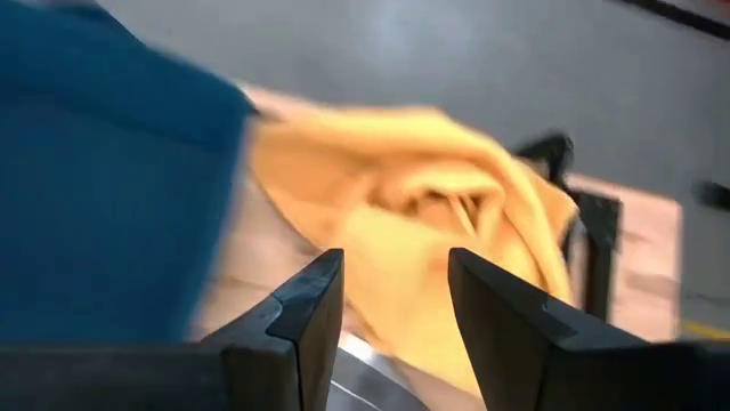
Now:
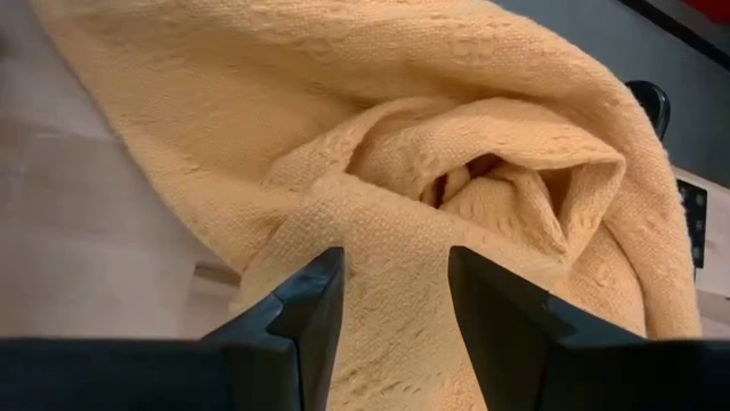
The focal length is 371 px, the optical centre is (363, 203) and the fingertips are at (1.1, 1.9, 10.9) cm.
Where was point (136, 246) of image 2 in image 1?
[271, 238]
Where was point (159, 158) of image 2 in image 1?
[281, 193]
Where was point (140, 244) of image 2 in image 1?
[272, 237]
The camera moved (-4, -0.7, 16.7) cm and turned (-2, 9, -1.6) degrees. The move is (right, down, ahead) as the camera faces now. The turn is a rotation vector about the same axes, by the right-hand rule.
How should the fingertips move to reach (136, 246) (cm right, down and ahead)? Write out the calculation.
Same point in image 1: (271, 238)
Lens distortion: small
With the camera's turn undone = (271, 238) rotated by (2, -9, 1.6) degrees = (206, 223)
Disparity in x = 206 - 136 = 70 px
Pixels from centre = 206 - 363 = -157 px
Depth = (focal length × move right - pixels from centre × move ahead) / disparity = (371 × (-4) - (-157) × 16.7) / 70 = (-1484 - (-2621.9)) / 70 = 1137.9 / 70 = 16.3 cm
Right of the camera = (x - centre x) × depth / focal length = (136 - 363) × 16.3 / 371 = -10.0 cm
Down from the camera = (y - centre y) × depth / focal length = (246 - 203) × 16.3 / 371 = 1.9 cm
From the fingertips = (right, down, depth) - fingertips = (-10.0, 1.9, 16.3) - (1.1, 1.9, 10.9) = (-11.1, 0.0, 5.4) cm
Between the fingers? no
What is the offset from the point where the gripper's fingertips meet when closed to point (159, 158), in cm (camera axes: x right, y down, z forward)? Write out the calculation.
Same point in image 1: (281, 193)
Lens distortion: small
With the camera's turn undone = (281, 193) rotated by (2, -9, 1.6) degrees = (217, 176)
Disparity in x = 217 - 159 = 58 px
Pixels from centre = 217 - 363 = -146 px
Depth = (focal length × move right - pixels from centre × move ahead) / disparity = (371 × (-4) - (-146) × 16.7) / 58 = (-1484 - (-2438.2)) / 58 = 954.2 / 58 = 16.5 cm
Right of the camera ≈ -9.2 cm
Down from the camera ≈ -2.0 cm
From the fingertips = (right, down, depth) - fingertips = (-9.2, -2.0, 16.5) - (1.1, 1.9, 10.9) = (-10.3, -3.9, 5.6) cm
Between the fingers? no
